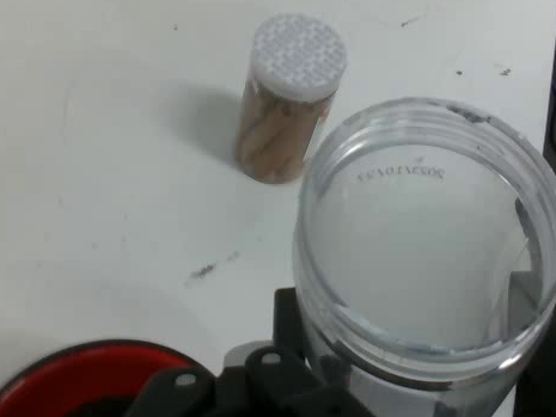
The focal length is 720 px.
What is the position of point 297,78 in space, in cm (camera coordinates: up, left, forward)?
(8.4, -1.2, 47.0)

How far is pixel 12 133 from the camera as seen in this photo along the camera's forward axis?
0.551m

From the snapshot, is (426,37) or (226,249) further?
(426,37)

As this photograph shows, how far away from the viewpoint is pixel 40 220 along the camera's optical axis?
1.698ft

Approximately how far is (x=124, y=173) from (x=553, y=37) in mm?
441

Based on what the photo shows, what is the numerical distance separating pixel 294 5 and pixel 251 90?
8.11 inches

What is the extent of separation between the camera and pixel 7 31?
60.0cm

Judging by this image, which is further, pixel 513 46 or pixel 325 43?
pixel 513 46

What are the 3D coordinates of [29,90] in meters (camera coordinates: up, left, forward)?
(0.092, 0.193, 0.573)

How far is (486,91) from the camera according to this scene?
661 mm

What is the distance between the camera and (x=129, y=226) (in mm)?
527

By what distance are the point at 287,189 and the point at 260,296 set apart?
97mm

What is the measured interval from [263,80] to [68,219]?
6.81 inches

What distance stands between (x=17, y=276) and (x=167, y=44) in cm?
24.0

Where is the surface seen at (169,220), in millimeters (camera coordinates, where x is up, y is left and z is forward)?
(-9, 80, 536)

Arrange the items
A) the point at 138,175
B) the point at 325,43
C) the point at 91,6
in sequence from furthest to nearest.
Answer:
the point at 91,6
the point at 138,175
the point at 325,43

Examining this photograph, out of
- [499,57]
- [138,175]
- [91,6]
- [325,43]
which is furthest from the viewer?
[499,57]

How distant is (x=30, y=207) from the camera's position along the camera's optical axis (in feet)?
1.710

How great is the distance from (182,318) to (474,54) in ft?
1.252

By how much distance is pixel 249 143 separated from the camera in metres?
0.543

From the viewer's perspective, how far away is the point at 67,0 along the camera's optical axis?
62.8cm

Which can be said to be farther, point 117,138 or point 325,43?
point 117,138

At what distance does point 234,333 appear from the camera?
49.9 cm
